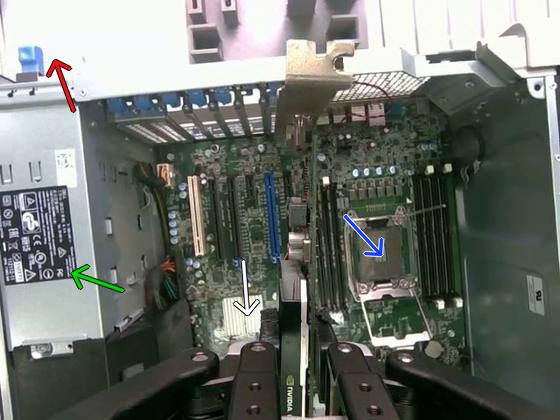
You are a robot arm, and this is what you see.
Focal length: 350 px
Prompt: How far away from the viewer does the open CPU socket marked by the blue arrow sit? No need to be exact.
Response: About 383 mm.

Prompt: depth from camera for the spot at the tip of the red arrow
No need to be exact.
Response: About 385 mm.

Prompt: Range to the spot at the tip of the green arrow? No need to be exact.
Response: About 235 mm.

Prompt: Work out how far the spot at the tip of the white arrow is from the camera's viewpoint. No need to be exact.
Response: About 379 mm.

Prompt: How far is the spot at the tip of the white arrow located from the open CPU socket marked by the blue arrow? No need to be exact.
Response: About 160 mm.

